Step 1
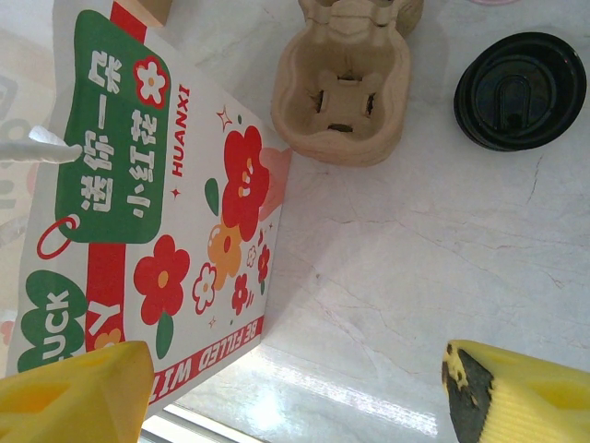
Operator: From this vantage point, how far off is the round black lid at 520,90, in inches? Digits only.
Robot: 11.9
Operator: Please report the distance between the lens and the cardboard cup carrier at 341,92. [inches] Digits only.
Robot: 12.8
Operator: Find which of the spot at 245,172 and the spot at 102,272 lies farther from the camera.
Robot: spot at 245,172
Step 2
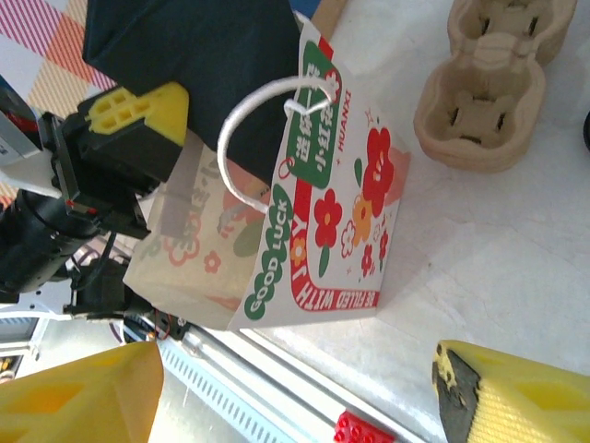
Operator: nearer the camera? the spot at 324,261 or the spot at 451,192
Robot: spot at 324,261
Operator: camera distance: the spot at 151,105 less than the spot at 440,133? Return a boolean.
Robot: true
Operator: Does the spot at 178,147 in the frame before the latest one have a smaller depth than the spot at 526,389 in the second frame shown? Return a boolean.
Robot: false
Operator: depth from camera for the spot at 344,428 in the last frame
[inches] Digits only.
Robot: 16.2
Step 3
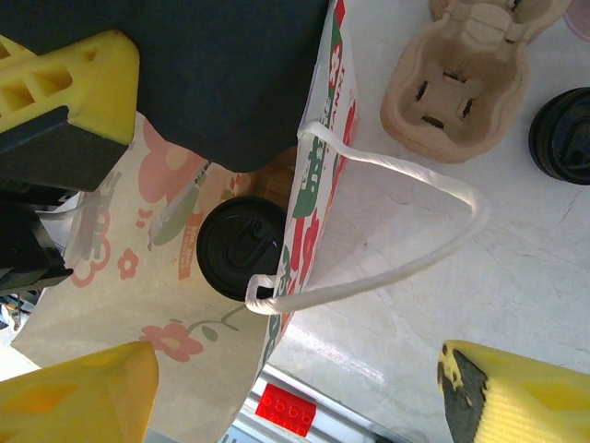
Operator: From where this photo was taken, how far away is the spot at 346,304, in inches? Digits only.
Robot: 16.2
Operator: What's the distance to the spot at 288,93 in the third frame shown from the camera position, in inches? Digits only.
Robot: 6.9
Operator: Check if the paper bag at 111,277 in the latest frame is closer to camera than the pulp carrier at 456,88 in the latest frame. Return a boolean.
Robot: true
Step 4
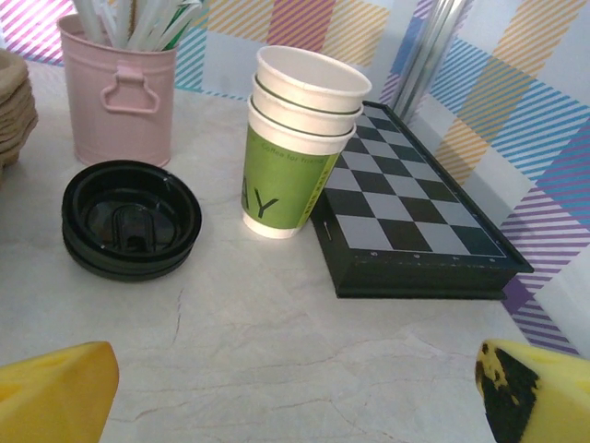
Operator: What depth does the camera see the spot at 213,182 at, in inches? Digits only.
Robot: 14.7
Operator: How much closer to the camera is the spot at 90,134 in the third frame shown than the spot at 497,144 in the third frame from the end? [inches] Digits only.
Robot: 9.2
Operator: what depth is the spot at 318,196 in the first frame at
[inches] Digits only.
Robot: 14.6
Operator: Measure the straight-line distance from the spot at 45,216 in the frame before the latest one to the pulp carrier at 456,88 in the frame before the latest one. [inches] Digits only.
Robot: 13.7
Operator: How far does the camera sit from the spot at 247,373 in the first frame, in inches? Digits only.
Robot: 14.8
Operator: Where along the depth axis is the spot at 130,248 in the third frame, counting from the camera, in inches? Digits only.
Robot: 10.0
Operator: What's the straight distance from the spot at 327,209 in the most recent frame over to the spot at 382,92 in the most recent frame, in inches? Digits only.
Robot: 15.6
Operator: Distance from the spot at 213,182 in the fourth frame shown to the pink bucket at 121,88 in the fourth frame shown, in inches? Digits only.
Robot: 4.8
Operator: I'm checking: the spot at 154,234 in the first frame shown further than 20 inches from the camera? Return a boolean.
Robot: false
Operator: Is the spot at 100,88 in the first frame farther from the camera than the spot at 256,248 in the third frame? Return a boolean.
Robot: false
